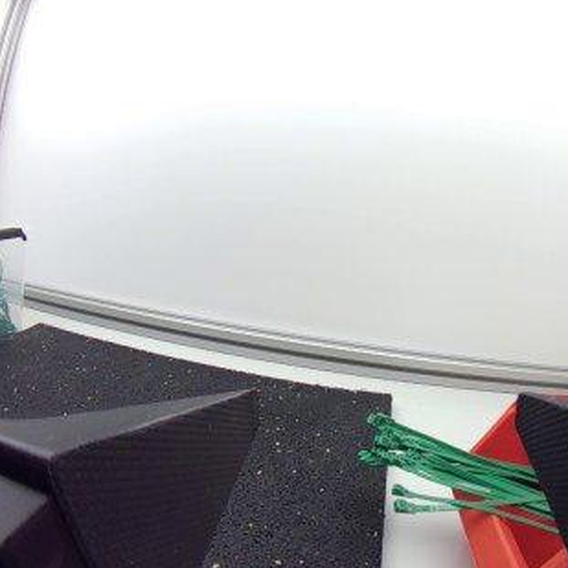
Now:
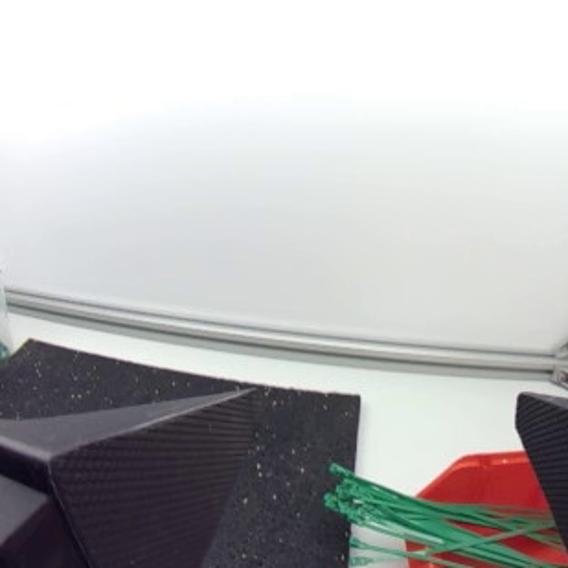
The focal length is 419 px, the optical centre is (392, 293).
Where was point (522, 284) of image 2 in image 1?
[551, 295]
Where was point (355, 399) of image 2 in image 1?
[386, 397]
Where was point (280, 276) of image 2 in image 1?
[309, 281]
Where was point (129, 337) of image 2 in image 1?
[144, 335]
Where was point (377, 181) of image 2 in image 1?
[412, 187]
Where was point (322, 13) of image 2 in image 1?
[366, 35]
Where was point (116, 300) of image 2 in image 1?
[135, 301]
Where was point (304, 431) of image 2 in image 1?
[329, 418]
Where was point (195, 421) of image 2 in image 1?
on the gripper
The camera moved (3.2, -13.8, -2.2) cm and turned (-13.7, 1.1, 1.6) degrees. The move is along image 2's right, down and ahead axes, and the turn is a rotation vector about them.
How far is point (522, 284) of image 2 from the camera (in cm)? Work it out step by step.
Same point in image 1: (551, 295)
Lens distortion: too large to triangulate
Depth ≈ 63.6 cm
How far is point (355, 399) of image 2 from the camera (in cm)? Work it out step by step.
Same point in image 1: (386, 397)
Lens distortion: small
Corrected for the turn = (386, 397) rotated by (13.7, -1.1, -1.6) degrees = (380, 295)
Disparity in y = 295 - 399 = -104 px
Pixels from centre = 295 - 293 = 2 px
Depth = (focal length × move down - pixels from centre × move ahead) / disparity = (419 × (-13.8) - 2 × (-2.2)) / (-104) = (-5782.2 - (-4.4)) / (-104) = -5777.8 / (-104) = 55.6 cm
